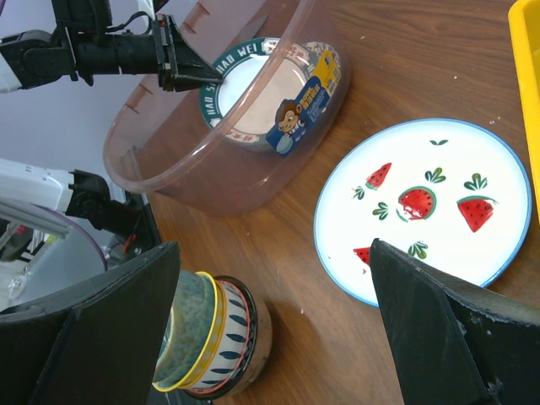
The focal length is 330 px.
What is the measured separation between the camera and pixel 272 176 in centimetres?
45.2

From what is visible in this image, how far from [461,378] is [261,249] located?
39.1cm

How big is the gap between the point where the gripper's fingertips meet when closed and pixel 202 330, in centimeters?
19.0

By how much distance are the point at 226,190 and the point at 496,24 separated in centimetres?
38.2

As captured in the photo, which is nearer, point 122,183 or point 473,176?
point 473,176

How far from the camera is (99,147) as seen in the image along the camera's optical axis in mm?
854

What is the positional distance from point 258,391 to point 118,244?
1.534 ft

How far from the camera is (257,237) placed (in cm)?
47.5

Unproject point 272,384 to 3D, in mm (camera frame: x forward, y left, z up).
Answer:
(366, 4, -196)

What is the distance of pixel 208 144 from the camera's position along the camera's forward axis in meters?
0.35

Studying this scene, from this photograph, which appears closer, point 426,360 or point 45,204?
point 426,360

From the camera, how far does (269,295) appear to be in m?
0.42

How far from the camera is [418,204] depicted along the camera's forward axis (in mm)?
333

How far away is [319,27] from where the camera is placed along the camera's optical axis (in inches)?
15.21

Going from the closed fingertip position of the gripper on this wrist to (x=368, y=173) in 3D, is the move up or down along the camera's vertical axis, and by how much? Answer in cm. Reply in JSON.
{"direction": "up", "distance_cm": 5.8}

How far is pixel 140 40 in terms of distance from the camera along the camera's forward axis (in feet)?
1.59

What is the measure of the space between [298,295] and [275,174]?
0.533 ft

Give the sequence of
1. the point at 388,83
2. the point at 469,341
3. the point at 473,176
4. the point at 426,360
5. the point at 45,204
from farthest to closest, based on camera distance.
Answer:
1. the point at 45,204
2. the point at 388,83
3. the point at 473,176
4. the point at 426,360
5. the point at 469,341

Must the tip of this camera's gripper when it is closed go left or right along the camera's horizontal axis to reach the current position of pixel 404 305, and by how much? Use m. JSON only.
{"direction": "right", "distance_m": 0.044}

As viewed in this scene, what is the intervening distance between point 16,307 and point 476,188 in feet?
1.10

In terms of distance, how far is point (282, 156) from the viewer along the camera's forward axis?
1.423ft

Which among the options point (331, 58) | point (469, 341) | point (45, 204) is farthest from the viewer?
point (45, 204)

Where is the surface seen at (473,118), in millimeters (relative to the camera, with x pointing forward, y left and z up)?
(356, -214, 97)

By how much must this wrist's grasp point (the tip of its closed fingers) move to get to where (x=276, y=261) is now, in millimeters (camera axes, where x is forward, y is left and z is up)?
(287, -1, -53)

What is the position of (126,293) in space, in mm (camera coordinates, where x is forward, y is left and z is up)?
(97, 44, -25)

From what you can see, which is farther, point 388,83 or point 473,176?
point 388,83

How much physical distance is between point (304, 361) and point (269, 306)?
81 mm
